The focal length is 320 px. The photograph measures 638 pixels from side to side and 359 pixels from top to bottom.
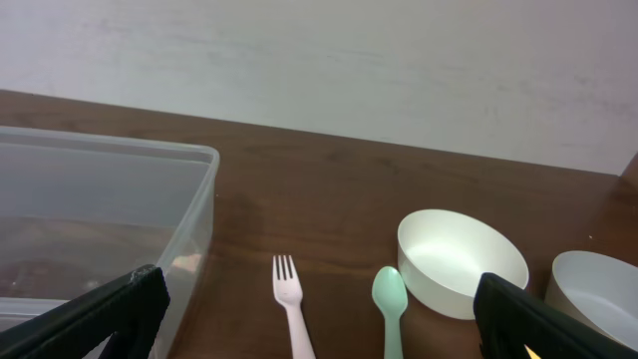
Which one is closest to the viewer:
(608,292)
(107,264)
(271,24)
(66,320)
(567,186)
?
(66,320)

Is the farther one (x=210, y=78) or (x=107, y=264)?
(x=210, y=78)

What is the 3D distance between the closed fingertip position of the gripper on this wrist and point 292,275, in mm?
230

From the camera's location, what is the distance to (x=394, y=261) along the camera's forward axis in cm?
35.0

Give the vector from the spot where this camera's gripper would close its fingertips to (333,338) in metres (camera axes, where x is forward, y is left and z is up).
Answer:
(0.171, -0.015, -0.097)

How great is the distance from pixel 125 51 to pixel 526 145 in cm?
73.2

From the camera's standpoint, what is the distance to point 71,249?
12.27 inches

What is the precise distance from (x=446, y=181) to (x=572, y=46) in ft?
0.959

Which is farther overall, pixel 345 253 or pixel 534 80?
pixel 534 80

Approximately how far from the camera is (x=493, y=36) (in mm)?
505

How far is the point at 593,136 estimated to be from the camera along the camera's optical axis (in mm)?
576

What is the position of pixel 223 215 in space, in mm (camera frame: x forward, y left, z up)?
(383, 109, -45)

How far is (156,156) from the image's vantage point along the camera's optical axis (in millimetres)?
294

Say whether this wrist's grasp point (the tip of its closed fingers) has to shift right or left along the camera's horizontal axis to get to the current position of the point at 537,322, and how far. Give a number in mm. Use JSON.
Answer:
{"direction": "right", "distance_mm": 48}

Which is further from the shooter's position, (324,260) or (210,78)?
(210,78)

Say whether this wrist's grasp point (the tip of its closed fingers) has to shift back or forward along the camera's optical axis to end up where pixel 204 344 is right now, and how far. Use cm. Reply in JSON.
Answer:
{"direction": "forward", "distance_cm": 15.5}

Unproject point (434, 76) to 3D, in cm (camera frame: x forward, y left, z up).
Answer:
(53.8, -19.7, 17.0)

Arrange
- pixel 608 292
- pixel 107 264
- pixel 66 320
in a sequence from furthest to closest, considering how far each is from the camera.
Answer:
pixel 608 292 → pixel 107 264 → pixel 66 320

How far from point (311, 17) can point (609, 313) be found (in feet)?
1.713

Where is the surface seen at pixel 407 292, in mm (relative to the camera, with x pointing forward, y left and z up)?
(314, -89, -112)

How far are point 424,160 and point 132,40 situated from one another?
1.767 feet

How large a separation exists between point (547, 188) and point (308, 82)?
440 mm

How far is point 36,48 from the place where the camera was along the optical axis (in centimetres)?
55.8

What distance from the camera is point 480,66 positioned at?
0.527 meters

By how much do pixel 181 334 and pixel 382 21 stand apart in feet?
1.604

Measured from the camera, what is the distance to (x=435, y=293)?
28.2 centimetres

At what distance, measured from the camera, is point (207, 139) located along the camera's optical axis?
544 millimetres
